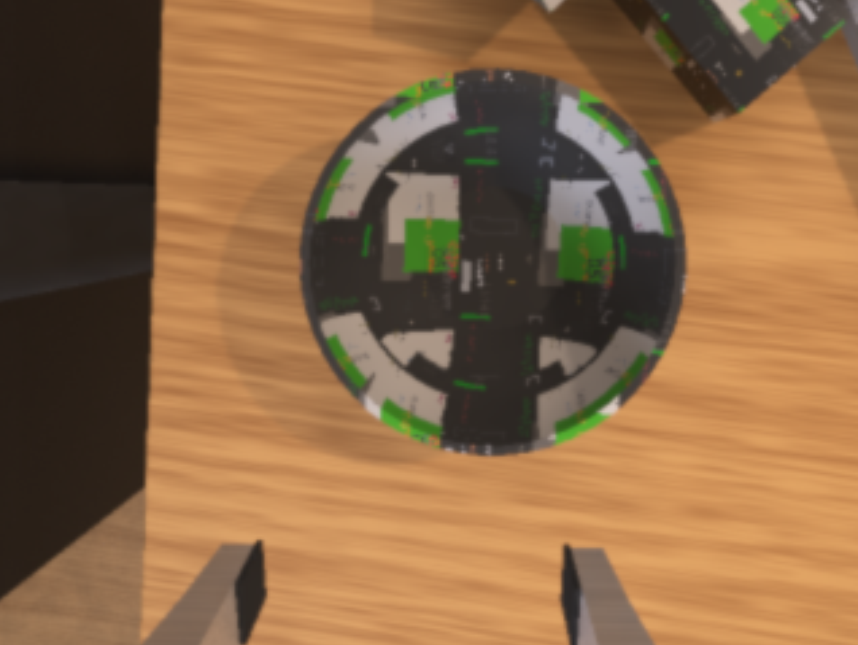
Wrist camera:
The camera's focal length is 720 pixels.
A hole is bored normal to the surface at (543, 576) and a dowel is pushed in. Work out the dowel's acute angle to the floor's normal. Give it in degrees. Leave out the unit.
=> 0
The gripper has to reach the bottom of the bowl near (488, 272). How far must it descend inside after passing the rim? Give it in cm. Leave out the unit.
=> 6.6
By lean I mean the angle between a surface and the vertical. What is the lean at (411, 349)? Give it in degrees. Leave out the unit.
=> 42
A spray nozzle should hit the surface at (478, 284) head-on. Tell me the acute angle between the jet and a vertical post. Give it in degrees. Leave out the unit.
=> 0
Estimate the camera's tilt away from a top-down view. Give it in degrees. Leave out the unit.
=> 12
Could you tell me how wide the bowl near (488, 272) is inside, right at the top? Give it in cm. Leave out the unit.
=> 15.7
